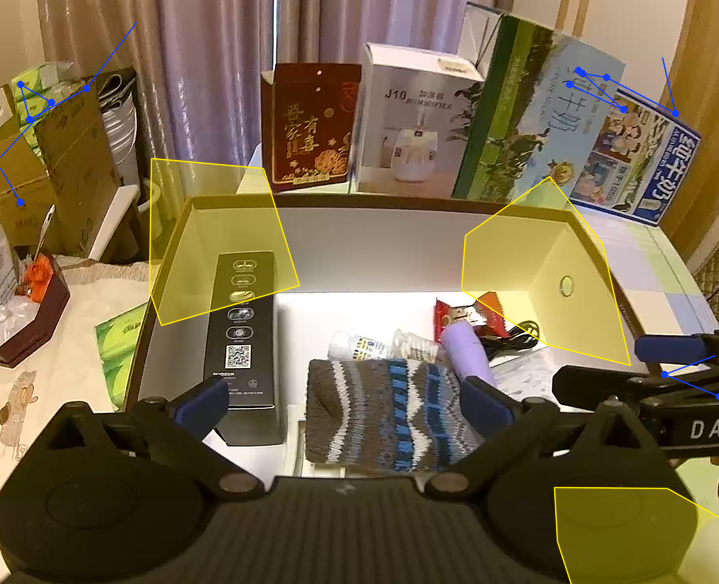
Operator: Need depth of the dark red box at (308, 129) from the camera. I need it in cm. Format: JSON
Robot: {"value_cm": 39.9}
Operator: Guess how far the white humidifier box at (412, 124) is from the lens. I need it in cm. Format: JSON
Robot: {"value_cm": 39.7}
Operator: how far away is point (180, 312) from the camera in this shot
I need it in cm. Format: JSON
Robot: {"value_cm": 22.4}
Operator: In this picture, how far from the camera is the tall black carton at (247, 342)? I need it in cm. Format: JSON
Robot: {"value_cm": 21.5}
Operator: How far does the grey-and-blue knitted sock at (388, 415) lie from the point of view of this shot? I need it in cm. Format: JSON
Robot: {"value_cm": 21.8}
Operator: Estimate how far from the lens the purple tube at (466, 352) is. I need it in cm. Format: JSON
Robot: {"value_cm": 26.7}
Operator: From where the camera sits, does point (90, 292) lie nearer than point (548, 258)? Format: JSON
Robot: {"value": false}
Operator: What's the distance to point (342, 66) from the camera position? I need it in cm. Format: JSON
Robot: {"value_cm": 35.0}
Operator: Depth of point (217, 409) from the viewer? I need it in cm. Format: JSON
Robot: {"value_cm": 11.9}
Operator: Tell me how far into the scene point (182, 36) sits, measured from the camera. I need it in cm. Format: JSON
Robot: {"value_cm": 93.3}
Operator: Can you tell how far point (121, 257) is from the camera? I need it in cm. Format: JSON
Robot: {"value_cm": 101.3}
